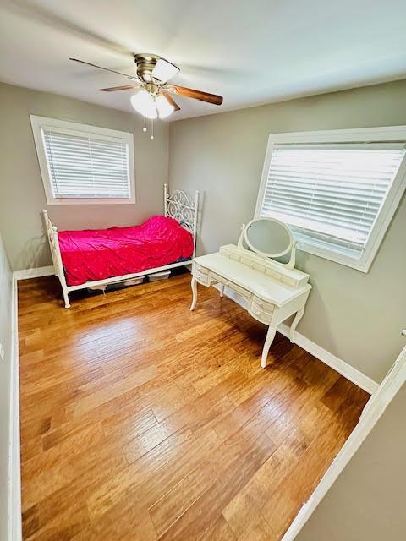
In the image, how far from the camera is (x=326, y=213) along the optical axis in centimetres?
185

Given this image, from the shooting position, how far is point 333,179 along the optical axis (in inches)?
68.9

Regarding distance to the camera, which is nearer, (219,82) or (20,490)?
(20,490)

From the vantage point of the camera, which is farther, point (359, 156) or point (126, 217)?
point (126, 217)

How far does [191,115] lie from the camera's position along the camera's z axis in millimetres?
2857

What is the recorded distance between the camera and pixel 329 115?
5.52 feet

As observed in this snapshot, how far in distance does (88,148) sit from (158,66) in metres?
2.22

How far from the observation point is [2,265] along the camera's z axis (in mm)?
2209

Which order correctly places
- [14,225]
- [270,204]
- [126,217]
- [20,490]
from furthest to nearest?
[126,217] → [14,225] → [270,204] → [20,490]

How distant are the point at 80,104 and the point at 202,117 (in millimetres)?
1569

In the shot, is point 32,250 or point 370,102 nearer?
point 370,102

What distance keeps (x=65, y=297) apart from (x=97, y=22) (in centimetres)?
233

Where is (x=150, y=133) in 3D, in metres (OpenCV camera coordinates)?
(-0.82, -2.18, 3.33)

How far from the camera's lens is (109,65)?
5.19 ft

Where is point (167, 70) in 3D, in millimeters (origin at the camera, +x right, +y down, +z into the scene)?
(-214, -1222, 1284)

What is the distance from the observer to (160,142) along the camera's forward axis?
345 centimetres

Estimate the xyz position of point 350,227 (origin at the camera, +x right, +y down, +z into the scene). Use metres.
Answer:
(1.21, -0.35, 1.73)

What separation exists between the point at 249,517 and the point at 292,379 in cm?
100

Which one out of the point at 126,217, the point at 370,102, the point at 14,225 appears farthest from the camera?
the point at 126,217

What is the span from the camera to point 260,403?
5.36 feet

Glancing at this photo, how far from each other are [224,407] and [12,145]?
11.7ft

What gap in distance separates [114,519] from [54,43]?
2731 millimetres

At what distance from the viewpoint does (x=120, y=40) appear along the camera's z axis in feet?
4.06
